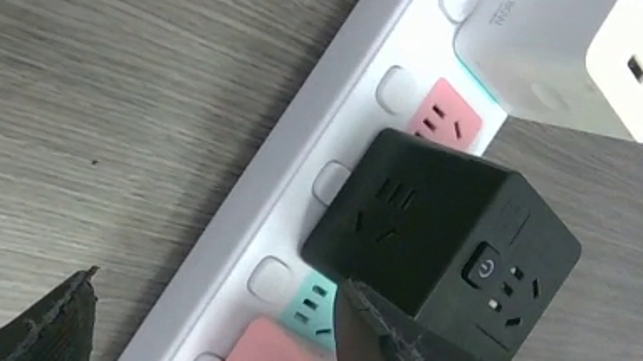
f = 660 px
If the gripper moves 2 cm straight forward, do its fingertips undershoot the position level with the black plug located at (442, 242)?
Yes

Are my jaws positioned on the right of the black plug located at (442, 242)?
No

